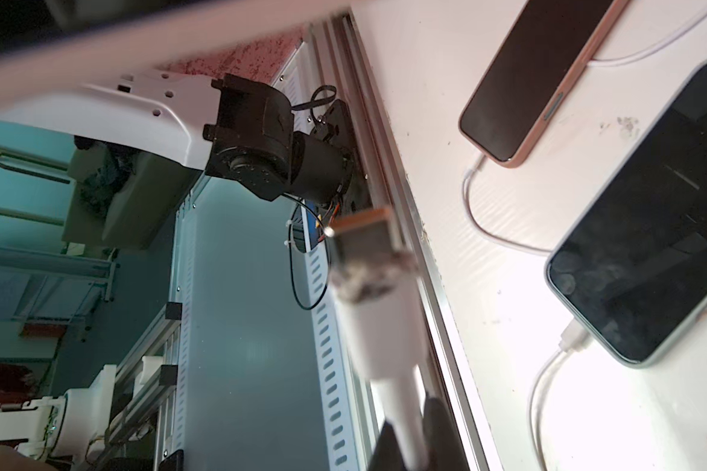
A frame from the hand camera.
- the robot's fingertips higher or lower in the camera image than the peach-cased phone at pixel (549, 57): lower
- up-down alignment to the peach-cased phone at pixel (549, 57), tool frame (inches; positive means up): 1.5
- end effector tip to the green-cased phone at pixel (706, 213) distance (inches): 7.4
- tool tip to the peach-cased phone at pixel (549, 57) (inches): 10.4
